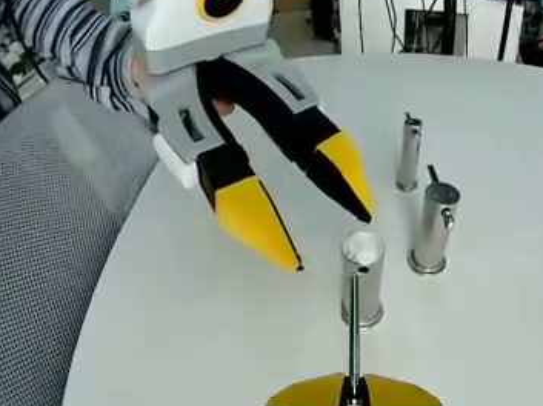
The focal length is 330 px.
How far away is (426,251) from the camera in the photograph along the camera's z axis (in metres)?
0.18

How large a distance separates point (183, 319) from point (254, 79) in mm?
158

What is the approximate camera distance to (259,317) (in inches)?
7.66

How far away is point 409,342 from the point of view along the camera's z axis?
16.1cm

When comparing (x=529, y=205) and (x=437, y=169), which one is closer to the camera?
(x=529, y=205)

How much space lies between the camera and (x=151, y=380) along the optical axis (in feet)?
0.57

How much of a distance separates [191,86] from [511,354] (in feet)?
0.78

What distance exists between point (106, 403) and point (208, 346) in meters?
0.09

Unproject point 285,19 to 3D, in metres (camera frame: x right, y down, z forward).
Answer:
(0.086, -2.853, 4.493)

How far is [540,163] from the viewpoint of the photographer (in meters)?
0.25

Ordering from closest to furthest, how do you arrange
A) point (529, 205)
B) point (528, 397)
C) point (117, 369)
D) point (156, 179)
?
1. point (528, 397)
2. point (117, 369)
3. point (529, 205)
4. point (156, 179)

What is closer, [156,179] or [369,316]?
[369,316]

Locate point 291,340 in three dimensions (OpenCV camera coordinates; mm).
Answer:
(10, 80, 179)

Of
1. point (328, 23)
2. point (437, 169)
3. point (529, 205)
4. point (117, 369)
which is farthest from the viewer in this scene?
point (328, 23)

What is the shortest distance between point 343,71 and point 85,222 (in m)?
0.41

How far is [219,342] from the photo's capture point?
18.7 centimetres

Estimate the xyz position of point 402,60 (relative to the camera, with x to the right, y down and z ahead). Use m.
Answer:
(0.211, -0.250, 0.488)

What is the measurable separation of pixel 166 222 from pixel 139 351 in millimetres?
119

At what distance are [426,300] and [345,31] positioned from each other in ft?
6.82

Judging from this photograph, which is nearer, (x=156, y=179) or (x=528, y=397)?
(x=528, y=397)

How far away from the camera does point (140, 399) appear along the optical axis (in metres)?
0.17

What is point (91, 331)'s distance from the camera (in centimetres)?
20.9

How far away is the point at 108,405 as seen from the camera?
0.16 meters
